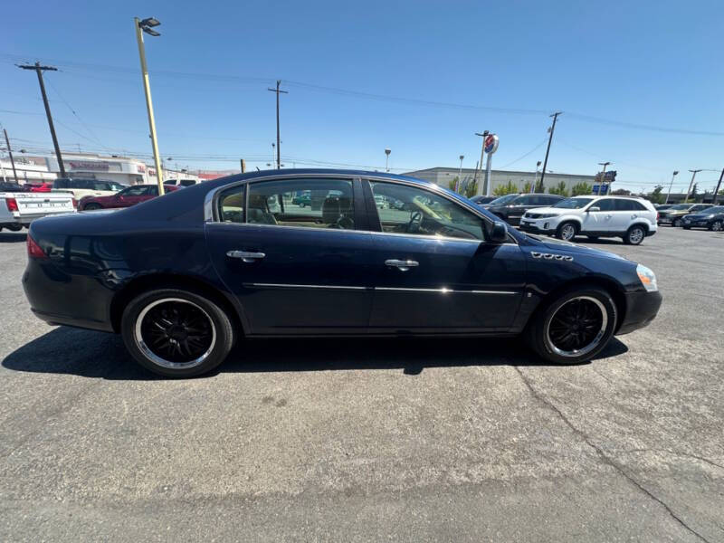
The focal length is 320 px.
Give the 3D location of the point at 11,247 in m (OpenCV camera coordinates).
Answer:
(-8.15, -0.56, 7.40)

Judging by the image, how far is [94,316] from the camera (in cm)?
237

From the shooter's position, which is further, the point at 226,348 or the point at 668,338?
the point at 668,338

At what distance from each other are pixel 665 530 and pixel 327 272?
224 cm

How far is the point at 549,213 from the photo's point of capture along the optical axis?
422 inches

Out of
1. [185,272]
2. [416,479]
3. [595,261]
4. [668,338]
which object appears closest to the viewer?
[416,479]

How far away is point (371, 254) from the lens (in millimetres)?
2424

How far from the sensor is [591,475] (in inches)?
68.8

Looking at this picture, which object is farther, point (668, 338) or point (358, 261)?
point (668, 338)

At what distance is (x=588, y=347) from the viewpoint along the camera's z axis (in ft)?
9.48

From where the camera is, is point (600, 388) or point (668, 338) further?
point (668, 338)

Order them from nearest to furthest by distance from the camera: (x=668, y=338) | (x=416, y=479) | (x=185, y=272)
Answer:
1. (x=416, y=479)
2. (x=185, y=272)
3. (x=668, y=338)

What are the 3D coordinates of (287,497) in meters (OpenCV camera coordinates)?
(-0.36, 1.10, 1.56)

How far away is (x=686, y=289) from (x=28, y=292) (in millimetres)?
8667

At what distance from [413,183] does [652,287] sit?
2398 millimetres

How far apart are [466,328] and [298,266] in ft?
4.91

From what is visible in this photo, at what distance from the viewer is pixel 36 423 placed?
1.96 m

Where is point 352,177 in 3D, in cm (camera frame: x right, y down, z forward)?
(-8, -77, 262)

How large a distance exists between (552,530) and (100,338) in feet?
12.5

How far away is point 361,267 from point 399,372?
96cm

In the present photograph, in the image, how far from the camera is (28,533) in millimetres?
1348

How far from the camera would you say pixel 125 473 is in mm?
1661

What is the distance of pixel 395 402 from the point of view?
90.0 inches
